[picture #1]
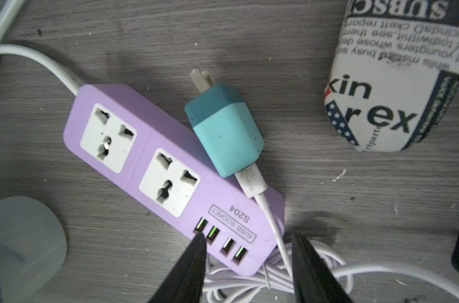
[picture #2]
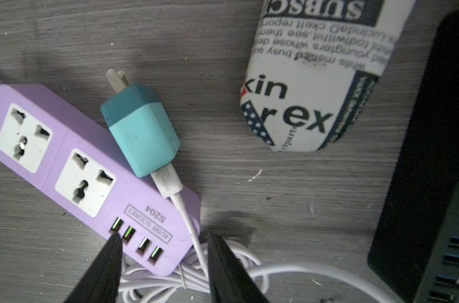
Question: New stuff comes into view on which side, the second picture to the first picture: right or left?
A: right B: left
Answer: B: left

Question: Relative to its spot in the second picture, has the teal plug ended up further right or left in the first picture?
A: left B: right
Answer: B: right

